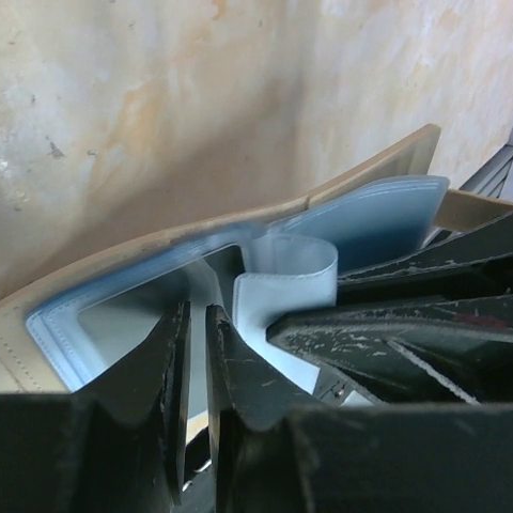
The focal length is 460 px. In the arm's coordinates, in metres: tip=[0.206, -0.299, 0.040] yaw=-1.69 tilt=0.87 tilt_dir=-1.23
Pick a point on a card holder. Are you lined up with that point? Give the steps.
Card holder: at (258, 267)
Spot straight below the gripper: (187, 312)
Gap right in the picture ≈ 0.022 m
Gap up in the picture ≈ 0.013 m
Picture right, in the arm's axes = (cos(yaw), sin(yaw)) = (cos(-1.69), sin(-1.69)) = (-0.119, -0.993)
Picture up, in the arm's axes = (-sin(yaw), cos(yaw)) = (0.993, -0.119)
Move = gap right × picture right + gap up × picture up = 0.022 × (-0.119, -0.993) + 0.013 × (0.993, -0.119) = (0.010, -0.023) m
New position = tip + move = (0.206, -0.299) + (0.010, -0.023) = (0.216, -0.322) m
Length of the move = √(0.010² + (-0.023)²) = 0.025 m
Lined up (within 0.02 m)? 0.025 ≥ 0.02, so no
